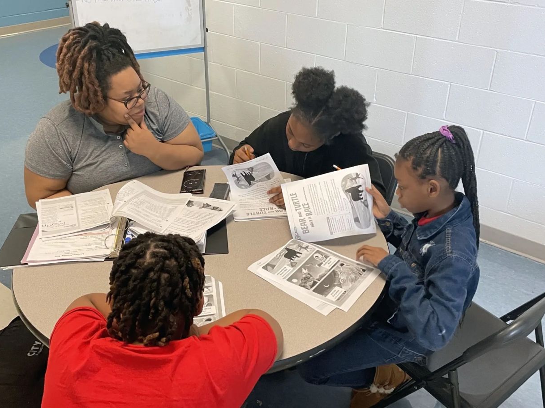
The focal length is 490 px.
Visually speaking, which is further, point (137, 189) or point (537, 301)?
point (137, 189)

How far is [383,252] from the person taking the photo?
131 centimetres

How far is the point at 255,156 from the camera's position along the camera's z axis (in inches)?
79.3

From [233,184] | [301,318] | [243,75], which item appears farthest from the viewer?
[243,75]

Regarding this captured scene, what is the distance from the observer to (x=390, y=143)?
2.73 m

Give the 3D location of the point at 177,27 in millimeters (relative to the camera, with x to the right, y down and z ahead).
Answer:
(-574, -1062, 2943)

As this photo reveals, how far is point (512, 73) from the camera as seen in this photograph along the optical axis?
222 centimetres

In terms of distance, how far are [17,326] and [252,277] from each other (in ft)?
2.40

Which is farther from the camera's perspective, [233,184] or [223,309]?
[233,184]

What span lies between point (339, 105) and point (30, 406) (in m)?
1.28

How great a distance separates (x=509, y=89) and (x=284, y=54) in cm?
129

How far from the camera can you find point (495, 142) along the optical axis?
239 cm

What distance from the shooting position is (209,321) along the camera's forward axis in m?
1.16

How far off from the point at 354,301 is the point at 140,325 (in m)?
0.57

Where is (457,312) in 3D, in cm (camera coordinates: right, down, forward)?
(43, 25, 114)

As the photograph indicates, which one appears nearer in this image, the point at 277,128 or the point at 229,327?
the point at 229,327

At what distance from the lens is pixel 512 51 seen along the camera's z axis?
2180 millimetres

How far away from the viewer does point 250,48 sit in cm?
309

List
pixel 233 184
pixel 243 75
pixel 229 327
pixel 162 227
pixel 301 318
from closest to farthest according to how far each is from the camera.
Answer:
pixel 229 327, pixel 301 318, pixel 162 227, pixel 233 184, pixel 243 75

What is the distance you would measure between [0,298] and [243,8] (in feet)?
6.93

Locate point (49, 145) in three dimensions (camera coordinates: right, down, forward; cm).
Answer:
(-74, -20, 162)

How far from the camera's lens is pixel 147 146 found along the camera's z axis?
1.71 m

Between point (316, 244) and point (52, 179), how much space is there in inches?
35.8
